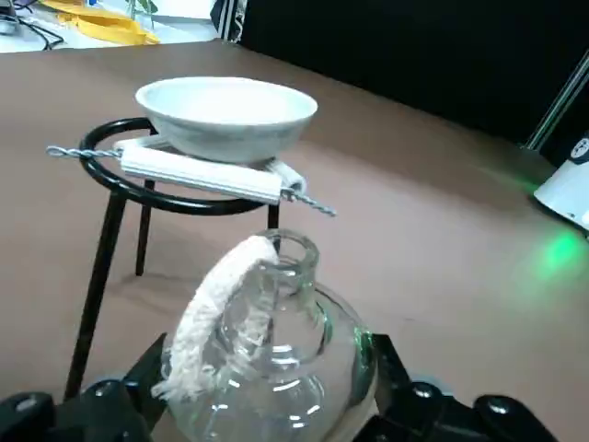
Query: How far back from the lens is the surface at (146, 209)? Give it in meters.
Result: About 0.214 meters.
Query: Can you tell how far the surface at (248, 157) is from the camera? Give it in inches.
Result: About 4.9 inches.
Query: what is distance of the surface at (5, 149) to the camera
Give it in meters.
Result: About 0.337 meters.
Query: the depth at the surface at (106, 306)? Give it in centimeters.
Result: About 22.6 centimeters.
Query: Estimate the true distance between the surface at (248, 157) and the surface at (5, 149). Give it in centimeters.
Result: About 33.9 centimeters.
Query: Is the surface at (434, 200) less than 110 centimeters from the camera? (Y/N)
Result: Y.
